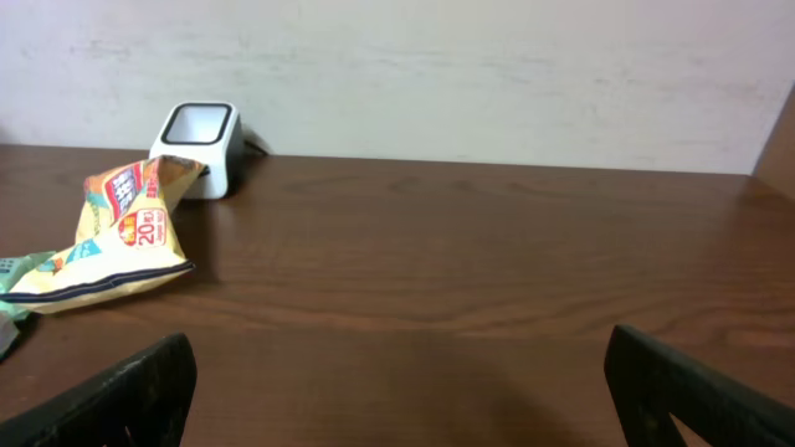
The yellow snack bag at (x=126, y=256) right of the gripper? No.
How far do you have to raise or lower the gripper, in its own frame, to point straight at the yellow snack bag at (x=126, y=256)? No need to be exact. For the arm to point straight at the yellow snack bag at (x=126, y=256), its up/down shift in the tool frame is 0.08 metres down.
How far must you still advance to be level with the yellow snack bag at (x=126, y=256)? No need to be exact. Depth-wise, along the approach, the yellow snack bag at (x=126, y=256) lies in front of the fingers by 0.19 metres.
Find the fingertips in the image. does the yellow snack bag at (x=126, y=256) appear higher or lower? The yellow snack bag at (x=126, y=256) is higher in the image.
